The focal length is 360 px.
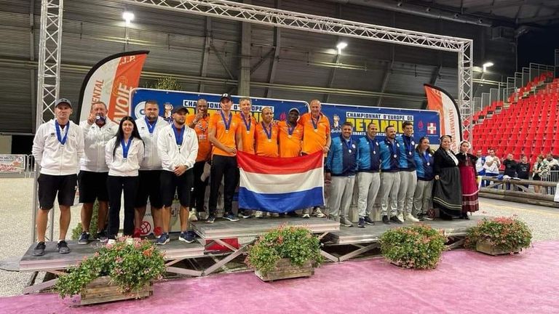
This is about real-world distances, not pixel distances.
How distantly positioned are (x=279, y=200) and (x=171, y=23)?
48.5ft

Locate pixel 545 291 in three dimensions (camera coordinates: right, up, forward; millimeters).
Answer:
(2892, -1468, 3961)

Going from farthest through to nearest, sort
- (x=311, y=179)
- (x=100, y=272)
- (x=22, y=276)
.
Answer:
1. (x=311, y=179)
2. (x=22, y=276)
3. (x=100, y=272)

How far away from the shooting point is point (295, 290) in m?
3.96

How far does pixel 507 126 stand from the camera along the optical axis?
1748 centimetres

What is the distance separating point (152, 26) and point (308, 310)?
16894 mm

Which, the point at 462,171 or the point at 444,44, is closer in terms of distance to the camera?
the point at 462,171

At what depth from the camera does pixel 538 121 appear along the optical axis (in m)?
16.3

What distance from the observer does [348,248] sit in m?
5.88

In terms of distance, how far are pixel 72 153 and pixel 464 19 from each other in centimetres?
2287

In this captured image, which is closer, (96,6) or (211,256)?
(211,256)

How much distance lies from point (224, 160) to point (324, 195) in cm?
197

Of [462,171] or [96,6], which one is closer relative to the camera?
[462,171]

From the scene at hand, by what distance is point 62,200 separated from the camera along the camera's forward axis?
13.3 feet

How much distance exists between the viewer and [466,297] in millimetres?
3777

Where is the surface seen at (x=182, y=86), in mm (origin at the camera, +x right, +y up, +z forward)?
(-5072, 3666, 19016)

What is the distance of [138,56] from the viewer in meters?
6.84

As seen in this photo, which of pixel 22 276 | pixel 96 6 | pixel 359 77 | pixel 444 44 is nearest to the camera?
pixel 22 276

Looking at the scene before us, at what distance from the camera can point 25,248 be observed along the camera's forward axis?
5.43 meters

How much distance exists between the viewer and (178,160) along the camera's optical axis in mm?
4375

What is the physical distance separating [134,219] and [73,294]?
3.75 feet

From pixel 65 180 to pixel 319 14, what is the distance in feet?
57.9

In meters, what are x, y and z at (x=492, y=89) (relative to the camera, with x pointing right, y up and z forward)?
(12.73, 4.03, 21.78)
